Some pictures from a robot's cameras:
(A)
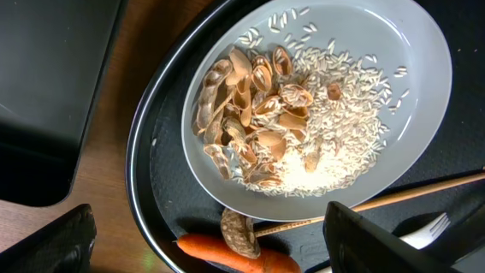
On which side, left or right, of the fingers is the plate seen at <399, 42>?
Right!
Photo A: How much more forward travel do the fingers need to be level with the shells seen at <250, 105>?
The shells seen at <250, 105>: 107 millimeters.
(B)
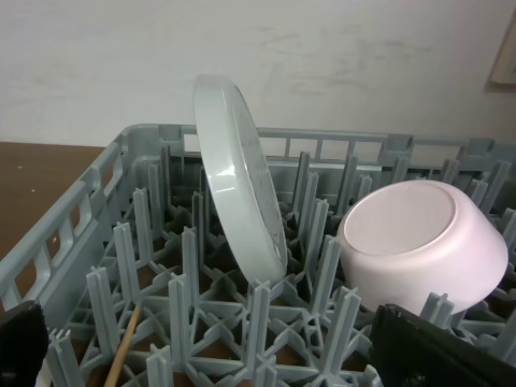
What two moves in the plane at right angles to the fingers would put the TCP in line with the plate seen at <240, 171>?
It needs 15 millimeters to the right and 5 millimeters up.
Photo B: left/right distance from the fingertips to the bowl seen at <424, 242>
135 millimeters to the right, roughly.
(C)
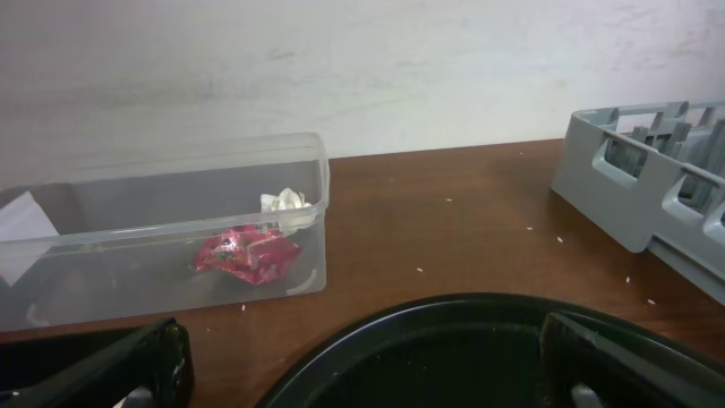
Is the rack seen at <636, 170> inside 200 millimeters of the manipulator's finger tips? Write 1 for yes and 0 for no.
0
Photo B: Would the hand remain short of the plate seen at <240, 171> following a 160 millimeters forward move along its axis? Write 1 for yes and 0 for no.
0
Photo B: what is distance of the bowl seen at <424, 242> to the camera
Depth: 219 millimeters.
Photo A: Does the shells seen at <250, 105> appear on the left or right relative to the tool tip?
Easy: right.
